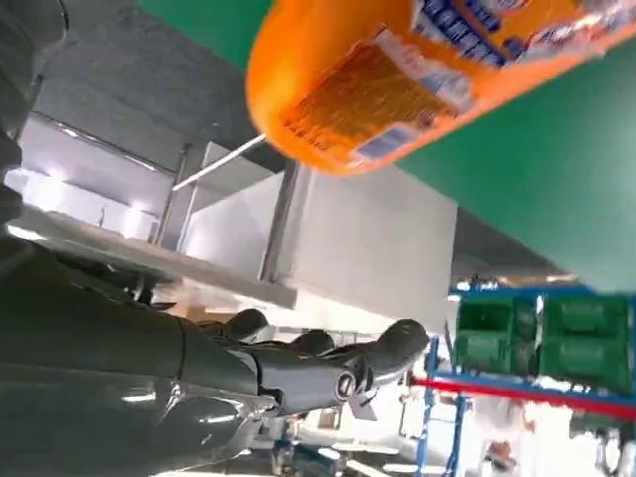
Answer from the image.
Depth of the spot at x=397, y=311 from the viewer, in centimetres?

123.2 cm

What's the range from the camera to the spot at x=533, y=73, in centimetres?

13.2 cm

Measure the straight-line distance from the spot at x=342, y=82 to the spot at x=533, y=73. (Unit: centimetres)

6.1 cm

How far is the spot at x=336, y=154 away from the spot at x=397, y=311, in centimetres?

109.5 cm

